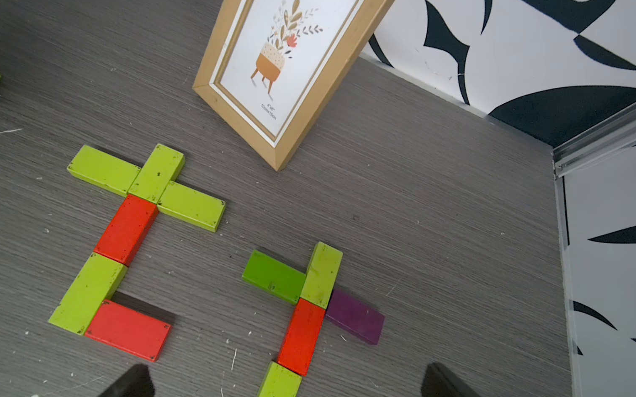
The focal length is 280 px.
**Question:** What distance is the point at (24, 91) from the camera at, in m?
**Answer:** 0.292 m.

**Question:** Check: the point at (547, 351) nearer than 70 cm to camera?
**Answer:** Yes.

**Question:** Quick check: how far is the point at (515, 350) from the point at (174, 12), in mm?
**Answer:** 594 mm.

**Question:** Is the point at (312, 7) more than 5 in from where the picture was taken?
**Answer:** Yes.

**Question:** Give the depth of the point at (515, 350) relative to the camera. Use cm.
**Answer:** 33.2 cm.

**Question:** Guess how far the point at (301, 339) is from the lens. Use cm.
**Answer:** 25.4 cm.

